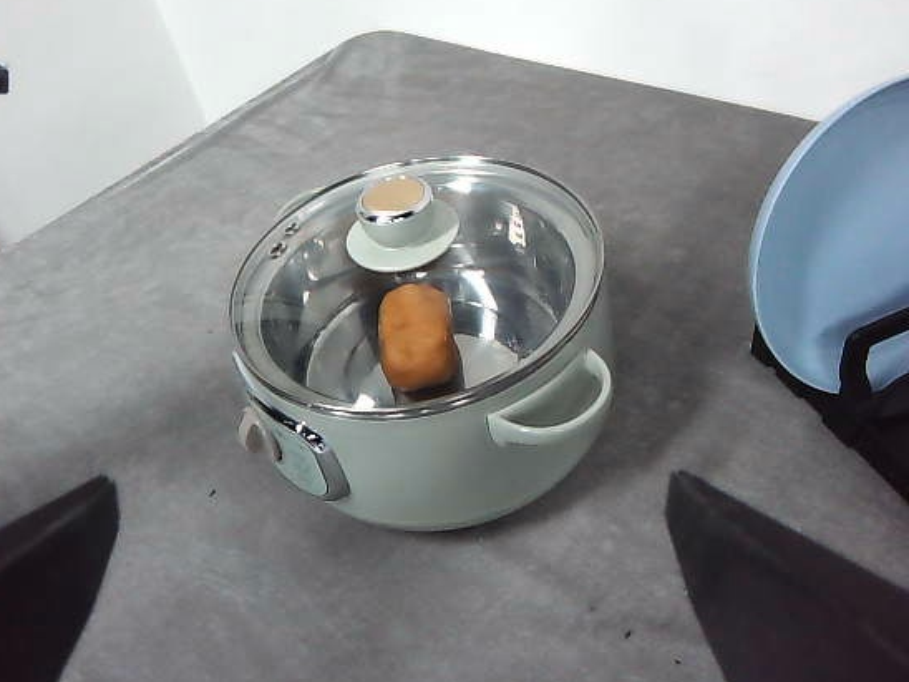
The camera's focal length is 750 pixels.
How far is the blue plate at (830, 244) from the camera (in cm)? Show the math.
True size ≈ 17.1 cm
Opposite edges: (829, 116), (829, 392)
Size in the image = 392 - 116 = 276 px
Depth = focal length * true size / size in the image = 750 * 17.1 / 276 = 46.5 cm
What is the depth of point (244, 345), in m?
0.469
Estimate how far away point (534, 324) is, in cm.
54.6
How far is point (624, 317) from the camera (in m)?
0.596
